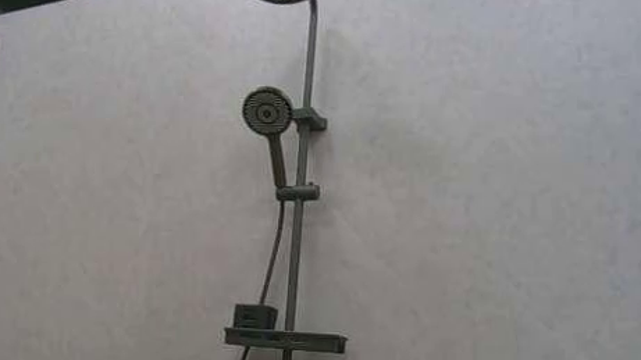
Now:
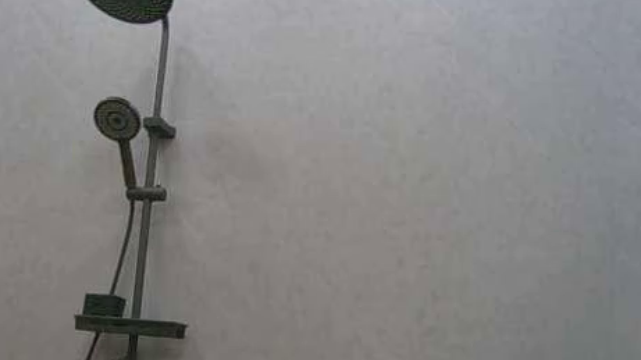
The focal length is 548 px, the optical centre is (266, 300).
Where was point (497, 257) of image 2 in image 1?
out of view
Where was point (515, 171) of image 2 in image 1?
out of view
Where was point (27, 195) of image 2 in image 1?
[171, 202]
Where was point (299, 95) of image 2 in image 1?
[472, 68]
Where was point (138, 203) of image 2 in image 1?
[288, 204]
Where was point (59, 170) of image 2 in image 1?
[203, 174]
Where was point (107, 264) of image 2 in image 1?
[257, 272]
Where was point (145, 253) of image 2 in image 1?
[299, 258]
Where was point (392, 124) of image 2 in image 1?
[595, 91]
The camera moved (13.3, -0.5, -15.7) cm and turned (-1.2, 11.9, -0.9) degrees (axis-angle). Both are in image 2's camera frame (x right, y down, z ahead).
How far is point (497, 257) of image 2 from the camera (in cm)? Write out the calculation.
Same point in image 1: out of view, so can't triangulate
Depth by eye ≈ 138.0 cm
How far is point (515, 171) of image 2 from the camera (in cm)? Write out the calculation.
Same point in image 1: out of view, so can't triangulate
Depth by eye ≈ 139.2 cm
